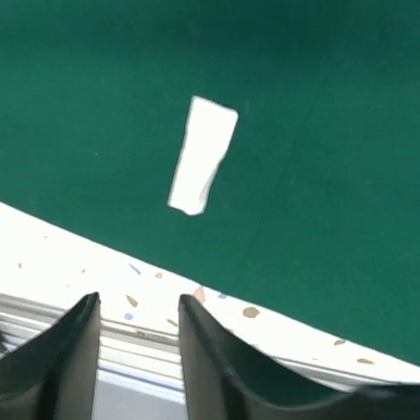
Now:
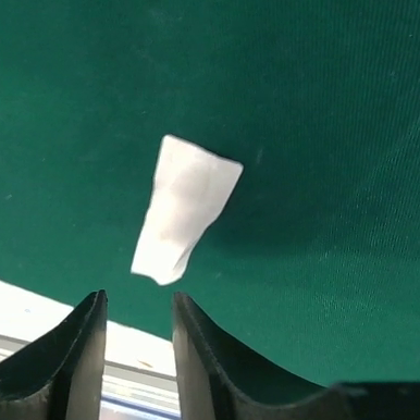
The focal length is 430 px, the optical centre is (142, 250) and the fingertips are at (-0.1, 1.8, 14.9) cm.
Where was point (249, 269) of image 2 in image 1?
[247, 197]
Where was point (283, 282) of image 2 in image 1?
[270, 207]
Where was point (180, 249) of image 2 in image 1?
[202, 183]
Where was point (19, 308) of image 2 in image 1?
[79, 266]
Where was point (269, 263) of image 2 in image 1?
[259, 191]
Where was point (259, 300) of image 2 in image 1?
[255, 227]
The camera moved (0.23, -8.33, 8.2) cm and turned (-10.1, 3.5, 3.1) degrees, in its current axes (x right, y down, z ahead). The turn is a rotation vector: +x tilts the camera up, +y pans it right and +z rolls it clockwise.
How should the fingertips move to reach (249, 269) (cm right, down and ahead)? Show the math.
Match in image 1: (247, 197)
Lens distortion: small
Corrected for the turn = (247, 197) rotated by (10.1, -3.5, -3.1) degrees = (218, 114)
Disparity in y = 114 - 269 = -155 px
Pixels from centre = 114 - 250 = -136 px
Depth = (focal length * move down - pixels from centre * move ahead) / disparity = (430 * (-8.33) - (-136) * 8.2) / (-155) = (-3581.9 - (-1115.2)) / (-155) = -2466.7 / (-155) = 15.9 cm
Right of the camera = (x - centre x) * depth / focal length = (249 - 142) * 15.9 / 430 = 4.0 cm
Down from the camera = (y - centre y) * depth / focal length = (269 - 250) * 15.9 / 430 = 0.7 cm
Offset = (right, down, depth) - fingertips = (4.0, 0.7, 15.9) - (-0.1, 1.8, 14.9) = (4.1, -1.1, 1.0) cm
Between the fingers? maybe
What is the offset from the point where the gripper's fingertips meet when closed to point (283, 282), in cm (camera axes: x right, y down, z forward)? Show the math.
Match in image 1: (270, 207)
Lens distortion: small
Corrected for the turn = (270, 207) rotated by (10.1, -3.5, -3.1) degrees = (241, 123)
Disparity in y = 123 - 282 = -159 px
Pixels from centre = 123 - 250 = -127 px
Depth = (focal length * move down - pixels from centre * move ahead) / disparity = (430 * (-8.33) - (-127) * 8.2) / (-159) = (-3581.9 - (-1041.4)) / (-159) = -2540.5 / (-159) = 16.0 cm
Right of the camera = (x - centre x) * depth / focal length = (283 - 142) * 16.0 / 430 = 5.2 cm
Down from the camera = (y - centre y) * depth / focal length = (282 - 250) * 16.0 / 430 = 1.2 cm
Offset = (right, down, depth) - fingertips = (5.2, 1.2, 16.0) - (-0.1, 1.8, 14.9) = (5.3, -0.6, 1.1) cm
Between the fingers? no
